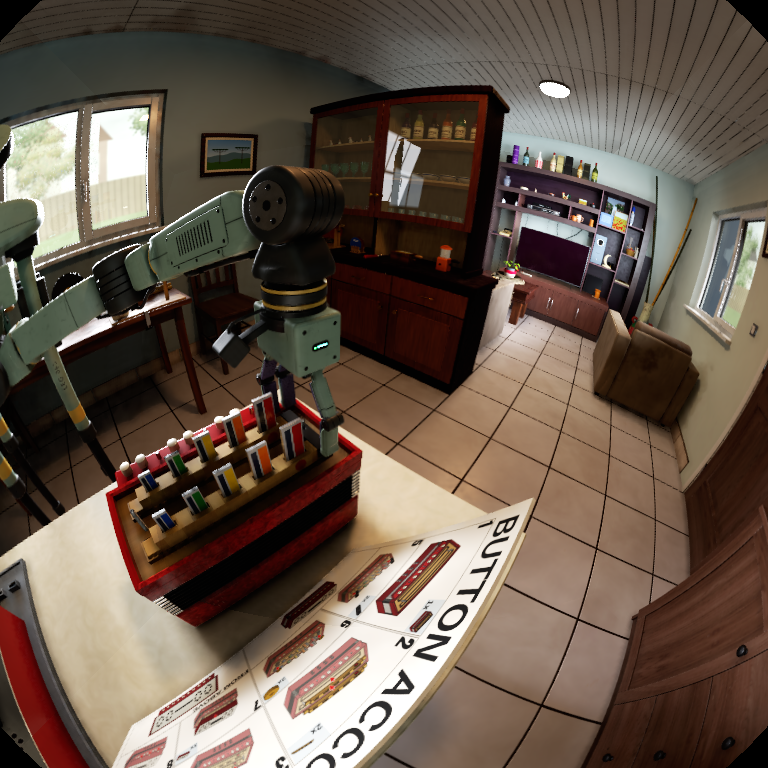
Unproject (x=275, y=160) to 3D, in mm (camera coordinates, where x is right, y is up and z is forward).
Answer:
(-929, 1914, 2062)

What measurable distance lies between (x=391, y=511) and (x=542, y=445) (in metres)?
1.646

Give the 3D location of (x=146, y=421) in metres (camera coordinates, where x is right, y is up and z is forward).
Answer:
(-1.531, -0.242, 1.581)

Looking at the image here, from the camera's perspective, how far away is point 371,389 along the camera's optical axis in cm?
211.5

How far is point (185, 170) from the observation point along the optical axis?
153.0 cm

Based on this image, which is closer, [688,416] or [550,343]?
[688,416]

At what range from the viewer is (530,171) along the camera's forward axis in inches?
126.83

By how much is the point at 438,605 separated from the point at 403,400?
6.231 feet

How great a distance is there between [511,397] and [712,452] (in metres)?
1.608

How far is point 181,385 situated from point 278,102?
2.465m

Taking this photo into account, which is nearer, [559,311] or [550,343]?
[550,343]

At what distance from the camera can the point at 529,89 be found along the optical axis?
1.778m

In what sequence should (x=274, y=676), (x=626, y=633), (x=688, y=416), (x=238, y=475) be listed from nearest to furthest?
(x=274, y=676) → (x=238, y=475) → (x=626, y=633) → (x=688, y=416)

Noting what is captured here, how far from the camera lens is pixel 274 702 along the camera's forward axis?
118 mm

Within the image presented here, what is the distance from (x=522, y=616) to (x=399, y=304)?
1915 millimetres

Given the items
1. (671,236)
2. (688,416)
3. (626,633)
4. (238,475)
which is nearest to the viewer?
(238,475)

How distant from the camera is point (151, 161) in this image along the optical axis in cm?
132.3

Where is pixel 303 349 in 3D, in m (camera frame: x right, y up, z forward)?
(-0.070, 0.030, 0.264)

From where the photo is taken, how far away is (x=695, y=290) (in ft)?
6.821

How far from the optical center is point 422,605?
6.12 inches

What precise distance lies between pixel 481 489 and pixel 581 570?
26.43 inches

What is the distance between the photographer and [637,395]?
2052 mm

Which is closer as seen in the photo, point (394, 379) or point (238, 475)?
point (238, 475)
